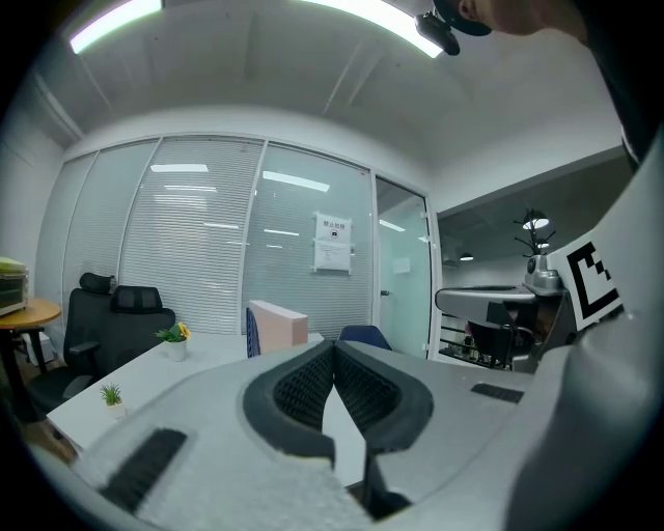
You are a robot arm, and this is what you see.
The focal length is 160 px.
[request] From the spot at (423, 201), how far is the folder seen at (277, 324)? Reply in plain English.
[reply] About 2.44 m, straight-line.
[request] How far are the spot at (421, 304) and the spot at (371, 197) from each other? Reply in plain English.
[reply] That's roughly 1.40 m.
[request] Is the distance from the camera to the folder seen at (277, 324) greater than the distance to the spot at (371, 197)? Yes or no?
[reply] no
[request] Could you estimate how far the spot at (423, 201) is from the camera? Reply in plain English.
[reply] Its depth is about 1.98 m.
[request] how far the spot at (226, 335) from the spot at (316, 307)
Reply in plain English.
[reply] approx 0.69 m
[request] What depth does the camera see the spot at (226, 335) at? Reply in plain English.
[reply] Close to 0.91 m.
[request] How much is the distance from the spot at (449, 180) to the spot at (276, 189)? Reply in plain English.
[reply] Somewhere around 2.31 m.
